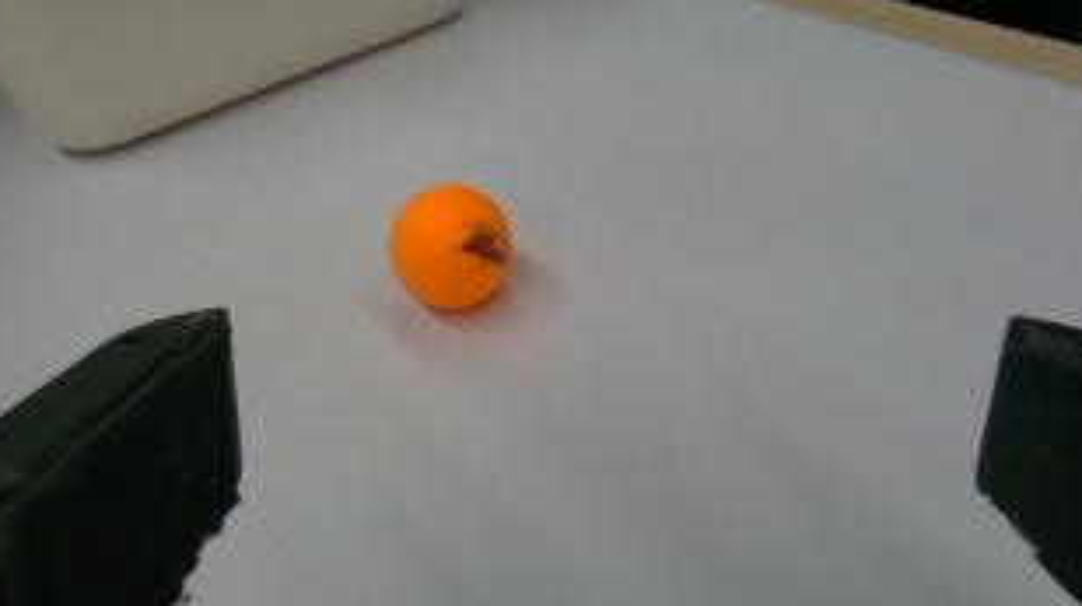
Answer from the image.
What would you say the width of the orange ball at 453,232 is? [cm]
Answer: Close to 3.8 centimetres.
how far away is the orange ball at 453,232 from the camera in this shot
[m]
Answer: The depth is 0.232 metres.
